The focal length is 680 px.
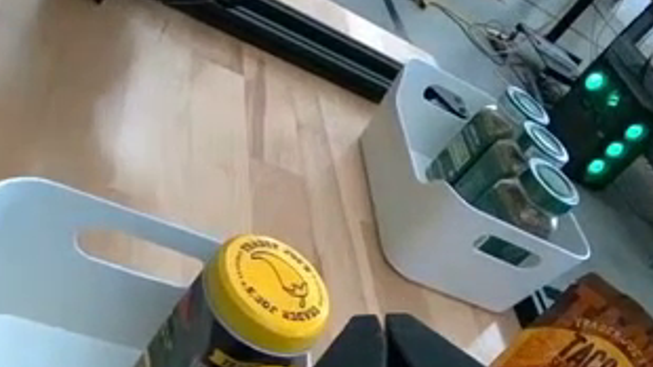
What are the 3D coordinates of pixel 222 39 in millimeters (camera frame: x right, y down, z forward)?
(-93, -126, 612)

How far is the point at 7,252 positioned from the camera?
0.901 feet

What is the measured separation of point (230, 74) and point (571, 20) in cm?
448.9

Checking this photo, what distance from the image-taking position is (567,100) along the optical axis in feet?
12.032

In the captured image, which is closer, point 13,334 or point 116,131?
point 13,334

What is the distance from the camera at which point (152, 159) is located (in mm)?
443

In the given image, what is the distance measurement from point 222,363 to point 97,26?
1.164ft

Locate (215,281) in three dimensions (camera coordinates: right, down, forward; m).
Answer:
(-0.040, 0.035, 0.242)

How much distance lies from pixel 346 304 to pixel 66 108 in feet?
0.718

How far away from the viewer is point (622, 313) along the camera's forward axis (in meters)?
0.391

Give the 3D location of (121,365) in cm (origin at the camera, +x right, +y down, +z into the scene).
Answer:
(-9.8, 8.6, 31.6)

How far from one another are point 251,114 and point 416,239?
0.544 feet

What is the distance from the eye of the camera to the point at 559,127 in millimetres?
3654

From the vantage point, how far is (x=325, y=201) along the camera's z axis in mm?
520

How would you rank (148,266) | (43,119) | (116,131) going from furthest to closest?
(116,131)
(43,119)
(148,266)

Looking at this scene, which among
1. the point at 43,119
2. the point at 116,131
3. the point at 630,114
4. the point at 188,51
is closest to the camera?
the point at 43,119

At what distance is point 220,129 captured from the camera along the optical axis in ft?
1.667

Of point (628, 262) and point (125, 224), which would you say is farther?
point (628, 262)

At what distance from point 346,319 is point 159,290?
0.537 ft

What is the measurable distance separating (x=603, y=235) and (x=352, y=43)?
2797mm

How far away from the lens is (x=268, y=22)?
0.642 meters

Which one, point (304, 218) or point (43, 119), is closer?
point (43, 119)

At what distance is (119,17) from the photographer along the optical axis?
1.776 ft
